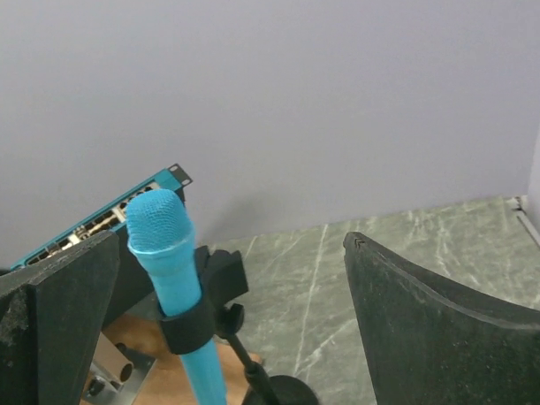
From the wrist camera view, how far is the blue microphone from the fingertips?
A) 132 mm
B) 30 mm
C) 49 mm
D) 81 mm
A)
